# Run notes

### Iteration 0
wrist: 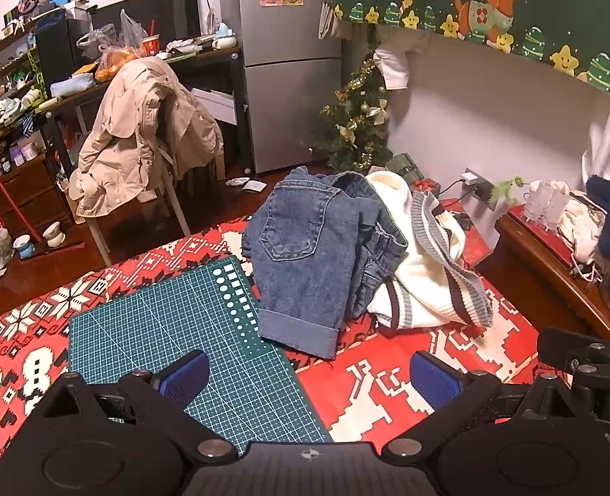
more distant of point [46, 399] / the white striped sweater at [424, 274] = white striped sweater at [424, 274]

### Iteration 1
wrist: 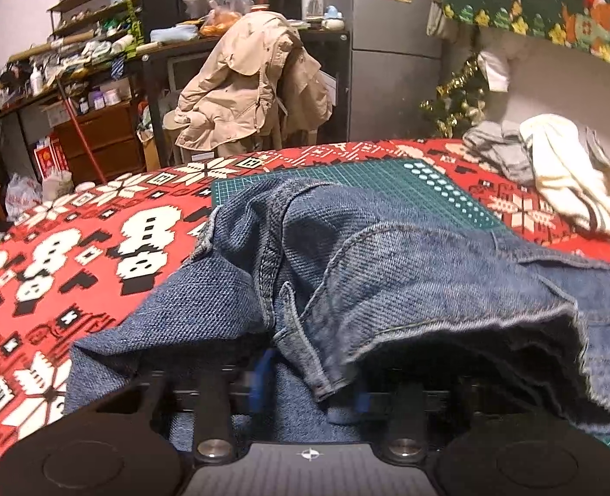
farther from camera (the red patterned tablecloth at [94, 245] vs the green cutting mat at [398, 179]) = green cutting mat
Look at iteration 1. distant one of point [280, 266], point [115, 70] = point [115, 70]
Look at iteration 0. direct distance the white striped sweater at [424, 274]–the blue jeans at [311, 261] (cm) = 14
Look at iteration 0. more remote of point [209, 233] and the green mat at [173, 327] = point [209, 233]
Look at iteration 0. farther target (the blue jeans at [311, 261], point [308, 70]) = point [308, 70]
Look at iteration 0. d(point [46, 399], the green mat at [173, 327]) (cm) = 35
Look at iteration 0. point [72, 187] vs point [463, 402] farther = point [72, 187]
